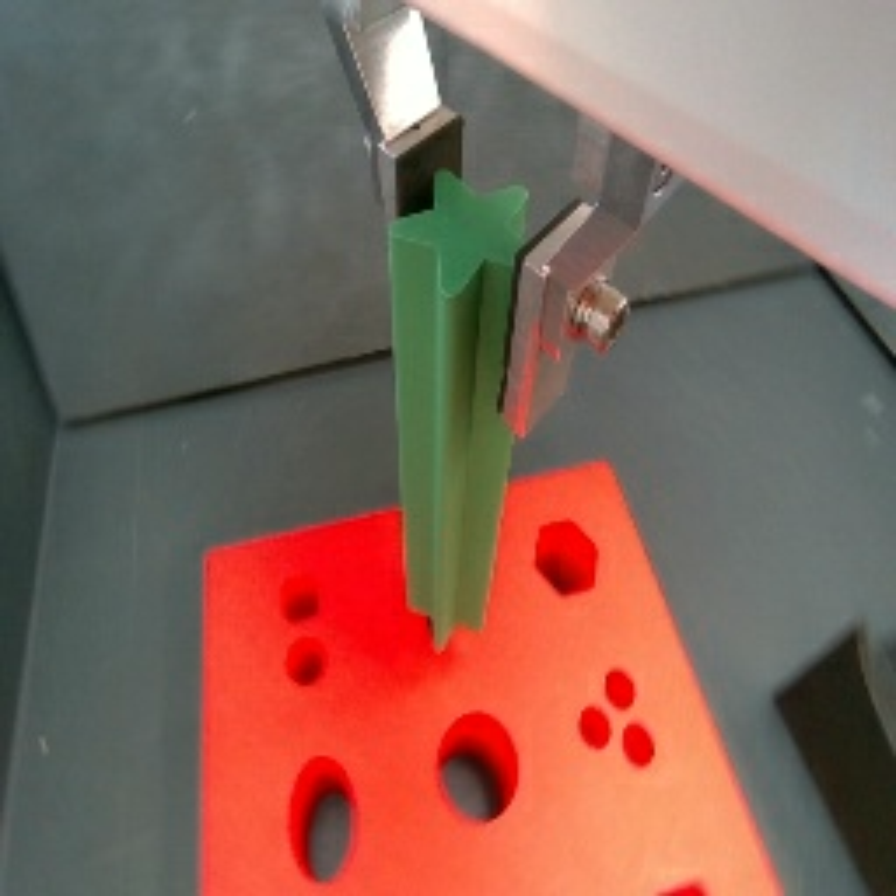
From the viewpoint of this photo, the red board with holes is 0.250 meters away.
